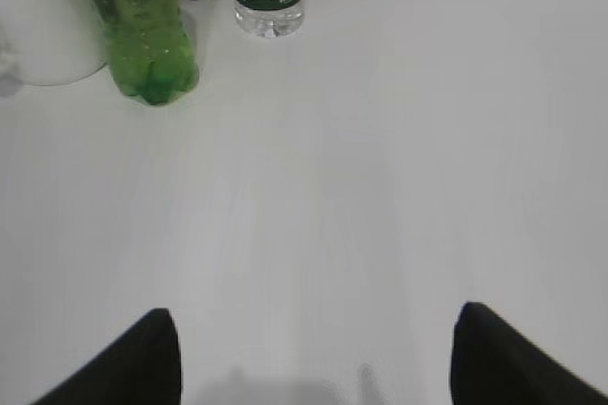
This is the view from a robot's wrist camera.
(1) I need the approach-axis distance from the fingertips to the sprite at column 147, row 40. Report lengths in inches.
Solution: roughly 11.4 in
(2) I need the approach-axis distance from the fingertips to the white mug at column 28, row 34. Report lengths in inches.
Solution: roughly 11.8 in
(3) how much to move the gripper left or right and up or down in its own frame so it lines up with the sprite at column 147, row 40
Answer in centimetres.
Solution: left: 10.7 cm, up: 3.7 cm
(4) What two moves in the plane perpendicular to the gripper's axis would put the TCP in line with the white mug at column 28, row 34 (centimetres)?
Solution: left: 18.8 cm, up: 4.0 cm
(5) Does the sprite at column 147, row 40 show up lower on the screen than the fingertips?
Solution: no
